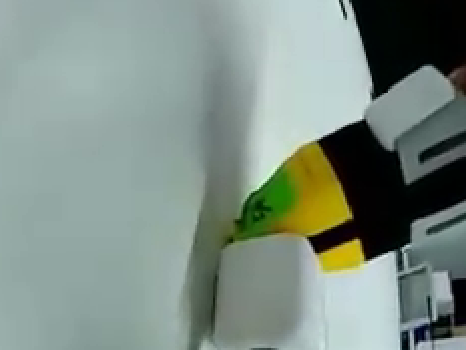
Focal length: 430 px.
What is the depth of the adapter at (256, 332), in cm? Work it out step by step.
Physical size ≈ 3.5 cm
Endpoints: (213, 332), (324, 332)
Apparent size = 324 − 213 = 111 px
Distance from the camera = focal length × physical size ÷ apparent size = 430 × 3.5 ÷ 111 = 13.6 cm
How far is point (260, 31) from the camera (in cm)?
27.5
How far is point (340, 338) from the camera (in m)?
0.367
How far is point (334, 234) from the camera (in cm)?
14.5
